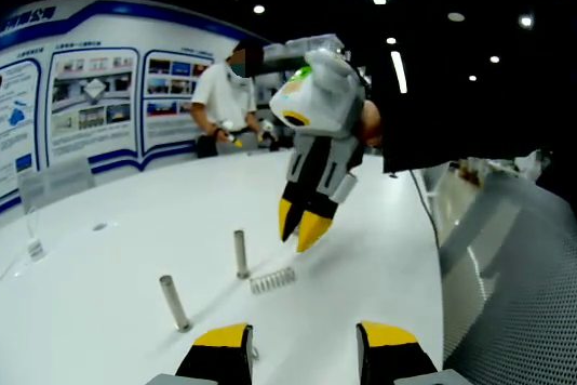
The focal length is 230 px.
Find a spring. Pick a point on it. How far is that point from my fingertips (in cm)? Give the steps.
Where the fingertips would meet: pixel (306, 326), depth ≈ 11.6 cm
Spring: pixel (280, 277), depth ≈ 25.8 cm
Forward = object depth - fingertip depth = 25.8 - 11.6 = 14.2 cm
Right of the fingertips ≈ -2.7 cm
Down from the fingertips ≈ 0.9 cm
Straight-line distance = √(forward² + right² + down²) = √(14.2² + (-2.7)² + 0.9²) = 14.5 cm
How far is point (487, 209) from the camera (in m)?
0.246
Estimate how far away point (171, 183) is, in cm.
68.4
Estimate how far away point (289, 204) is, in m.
0.253
